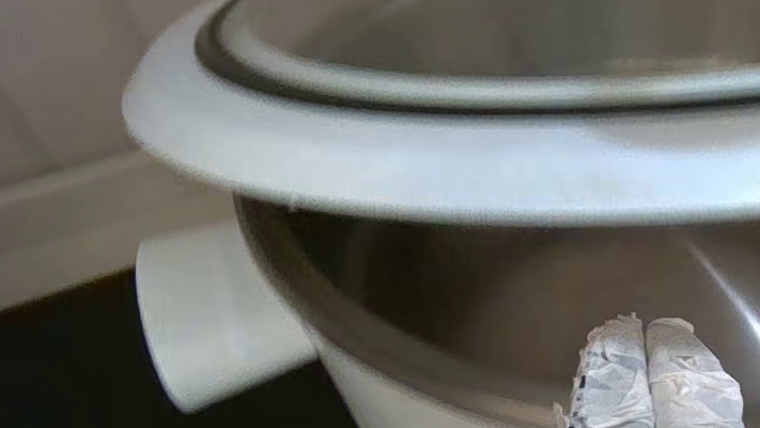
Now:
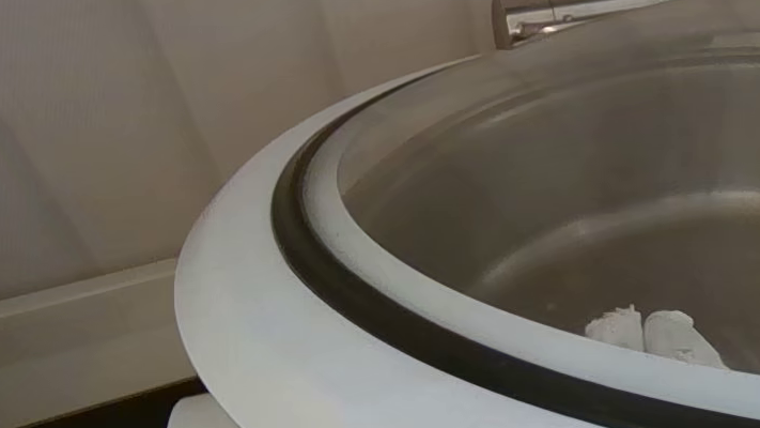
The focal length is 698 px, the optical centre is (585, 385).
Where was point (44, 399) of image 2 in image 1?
[24, 284]
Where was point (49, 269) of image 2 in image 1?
[11, 165]
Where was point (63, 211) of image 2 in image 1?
[17, 107]
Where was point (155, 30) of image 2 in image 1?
out of view
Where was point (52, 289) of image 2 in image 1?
[17, 185]
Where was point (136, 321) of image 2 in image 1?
[99, 211]
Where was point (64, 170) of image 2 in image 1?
[12, 66]
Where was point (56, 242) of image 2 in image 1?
[14, 138]
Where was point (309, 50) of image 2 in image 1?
out of view
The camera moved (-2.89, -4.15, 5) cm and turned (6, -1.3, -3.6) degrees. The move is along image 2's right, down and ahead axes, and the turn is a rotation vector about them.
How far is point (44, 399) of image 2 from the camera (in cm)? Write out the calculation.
Same point in image 1: (24, 284)
Lens distortion: small
Without the rotation = (24, 284) rotated by (-6, 1.3, 3.6) degrees = (61, 325)
Disparity in y = 325 − 399 = -74 px
Pixels from centre = 325 − 385 = -60 px
Depth = (focal length × move down − pixels from centre × move ahead) ÷ disparity = (698 × (-4.15) − (-60) × 5) ÷ (-74) = (-2896.7 − (-300)) ÷ (-74) = -2596.7 ÷ (-74) = 35.1 cm
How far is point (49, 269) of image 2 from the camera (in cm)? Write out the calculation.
Same point in image 1: (11, 165)
Lens distortion: small
Without the rotation = (11, 165) rotated by (-6, 1.3, 3.6) degrees = (65, 213)
Disparity in y = 213 − 269 = -56 px
Pixels from centre = 213 − 385 = -172 px
Depth = (focal length × move down − pixels from centre × move ahead) ÷ disparity = (698 × (-4.15) − (-172) × 5) ÷ (-56) = (-2896.7 − (-860)) ÷ (-56) = -2036.7 ÷ (-56) = 36.4 cm
